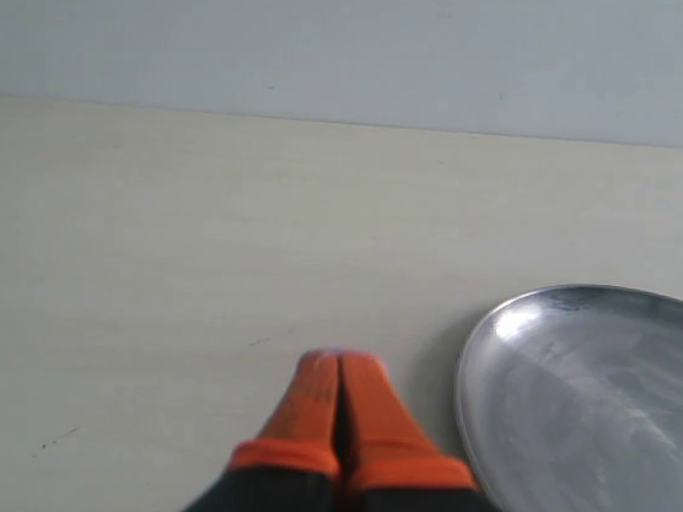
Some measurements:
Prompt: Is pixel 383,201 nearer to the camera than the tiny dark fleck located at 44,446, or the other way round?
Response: It's the tiny dark fleck located at 44,446.

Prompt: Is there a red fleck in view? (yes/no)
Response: no

